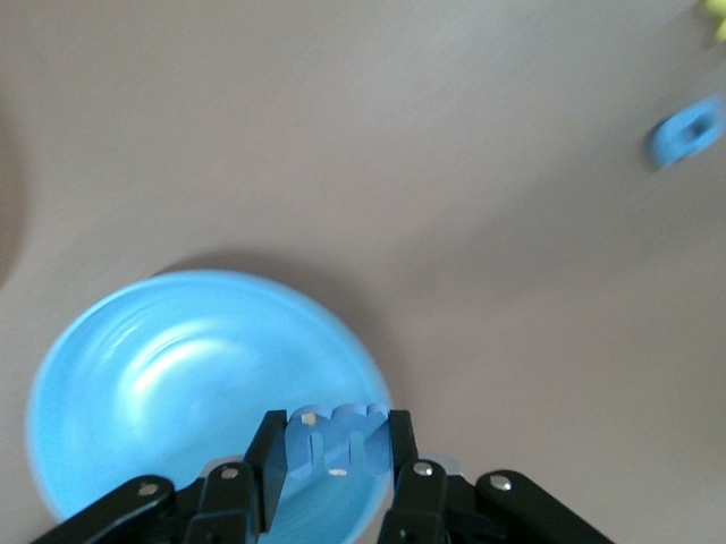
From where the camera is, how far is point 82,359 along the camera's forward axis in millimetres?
242

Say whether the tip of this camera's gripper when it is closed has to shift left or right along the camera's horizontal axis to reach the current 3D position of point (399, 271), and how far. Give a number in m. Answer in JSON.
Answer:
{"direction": "right", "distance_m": 0.030}

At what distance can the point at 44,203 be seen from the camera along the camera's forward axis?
23.9 centimetres

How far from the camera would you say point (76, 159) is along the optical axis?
23.5 centimetres

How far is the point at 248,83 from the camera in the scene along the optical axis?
23.0 cm

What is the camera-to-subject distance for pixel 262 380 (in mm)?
255

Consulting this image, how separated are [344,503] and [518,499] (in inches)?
7.44

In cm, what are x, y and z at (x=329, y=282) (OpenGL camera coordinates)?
(-2.1, -0.5, -25.2)

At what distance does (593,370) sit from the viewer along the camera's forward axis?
10.56 inches

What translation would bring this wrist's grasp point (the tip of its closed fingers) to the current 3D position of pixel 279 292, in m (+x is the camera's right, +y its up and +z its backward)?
(-0.035, 0.050, -0.071)

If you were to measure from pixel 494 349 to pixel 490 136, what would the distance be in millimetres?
123

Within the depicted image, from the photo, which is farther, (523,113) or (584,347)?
(584,347)

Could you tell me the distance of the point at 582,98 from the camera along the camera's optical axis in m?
0.235

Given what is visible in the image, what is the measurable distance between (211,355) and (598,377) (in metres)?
0.234

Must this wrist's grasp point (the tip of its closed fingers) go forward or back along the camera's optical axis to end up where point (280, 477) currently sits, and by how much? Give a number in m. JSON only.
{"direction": "back", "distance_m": 0.019}

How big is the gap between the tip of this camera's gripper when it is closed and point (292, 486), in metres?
0.133

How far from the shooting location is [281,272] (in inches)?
9.85

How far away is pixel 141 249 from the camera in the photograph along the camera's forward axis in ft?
0.805

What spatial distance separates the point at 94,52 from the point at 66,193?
7.5 centimetres

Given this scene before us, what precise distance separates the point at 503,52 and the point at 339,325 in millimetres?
173

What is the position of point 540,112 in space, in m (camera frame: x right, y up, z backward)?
(0.095, 0.087, -0.236)

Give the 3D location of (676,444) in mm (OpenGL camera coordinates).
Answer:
(201, -111, -281)

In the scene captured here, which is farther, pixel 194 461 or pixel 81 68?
pixel 194 461

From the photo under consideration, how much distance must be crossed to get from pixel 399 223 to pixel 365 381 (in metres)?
0.090
